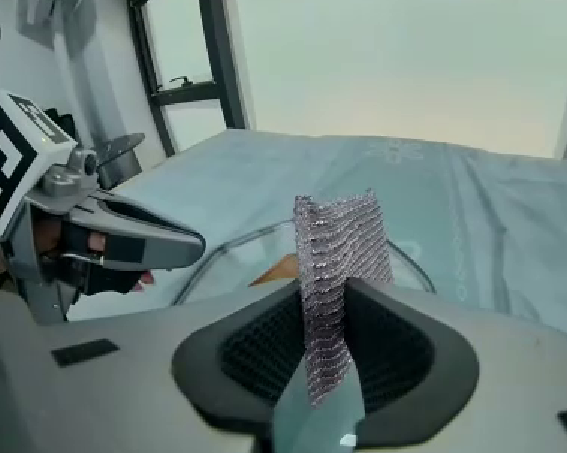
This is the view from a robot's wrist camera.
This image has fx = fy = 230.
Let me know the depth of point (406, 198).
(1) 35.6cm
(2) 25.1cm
1

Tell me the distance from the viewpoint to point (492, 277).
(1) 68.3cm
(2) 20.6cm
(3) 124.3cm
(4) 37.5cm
2

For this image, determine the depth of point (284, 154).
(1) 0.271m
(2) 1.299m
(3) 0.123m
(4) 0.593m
4

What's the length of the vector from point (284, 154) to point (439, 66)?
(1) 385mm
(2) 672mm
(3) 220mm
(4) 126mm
2

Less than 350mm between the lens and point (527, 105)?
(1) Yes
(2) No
2

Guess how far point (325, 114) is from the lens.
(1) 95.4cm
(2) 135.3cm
1

